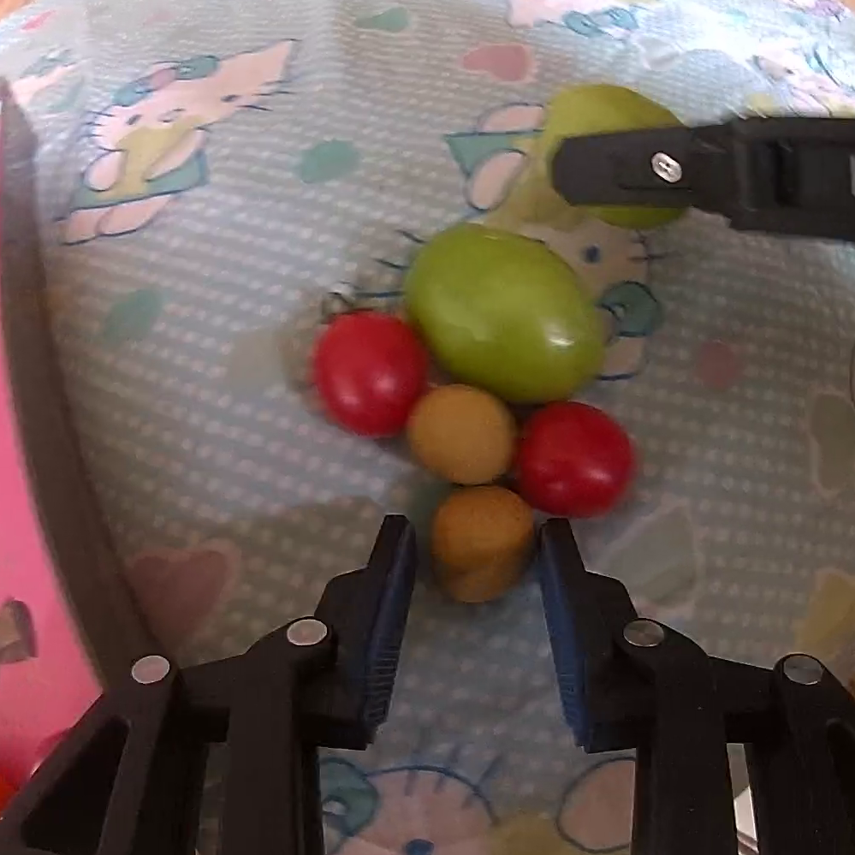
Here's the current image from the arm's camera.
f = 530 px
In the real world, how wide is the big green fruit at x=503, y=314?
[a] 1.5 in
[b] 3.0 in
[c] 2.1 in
c
